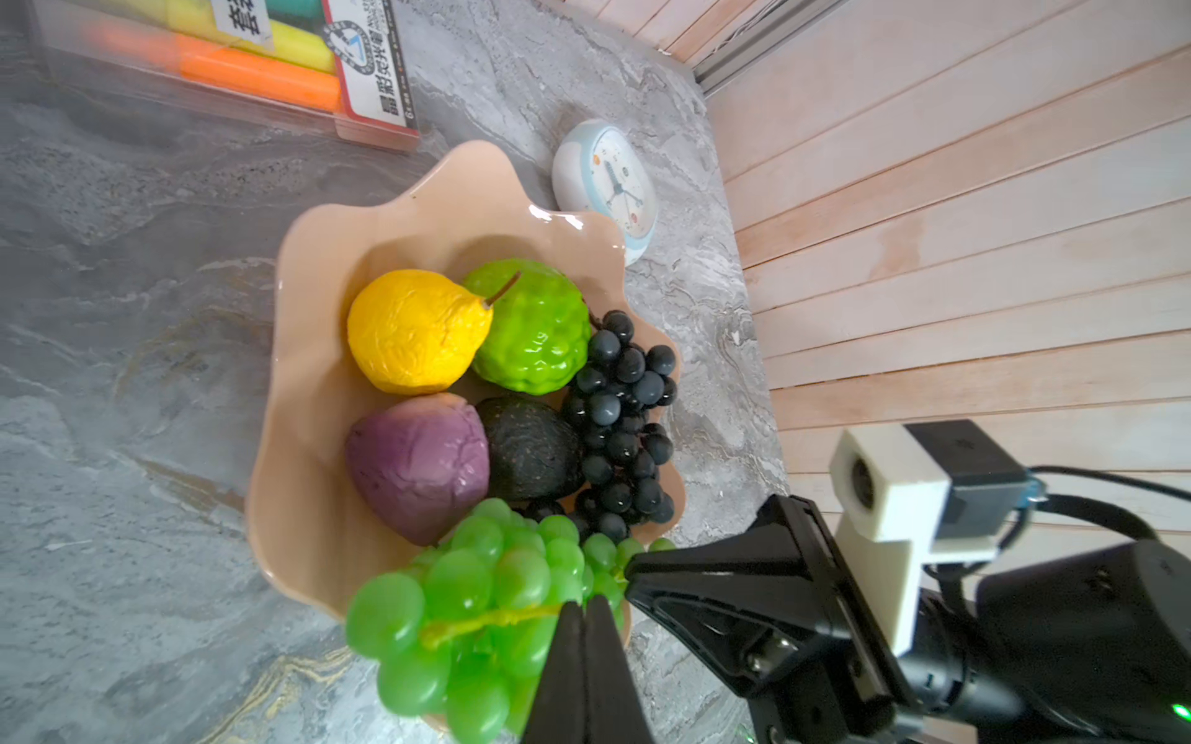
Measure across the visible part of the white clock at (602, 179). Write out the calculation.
True span ≈ 10.2 cm
Opposite edges: (560, 144), (656, 224)
Span in the image = √((656 - 560)² + (224 - 144)²) = 125 px
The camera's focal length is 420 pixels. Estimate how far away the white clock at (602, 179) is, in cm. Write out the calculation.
Depth = focal length × true span / span in the image = 420 × 10.2 / 125 = 34.3 cm
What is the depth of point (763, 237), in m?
0.632
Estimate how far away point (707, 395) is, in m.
0.470
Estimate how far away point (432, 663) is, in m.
0.114
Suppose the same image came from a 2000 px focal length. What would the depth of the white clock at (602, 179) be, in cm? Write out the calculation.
Depth = focal length × true span / span in the image = 2000 × 10.2 / 125 = 163.2 cm
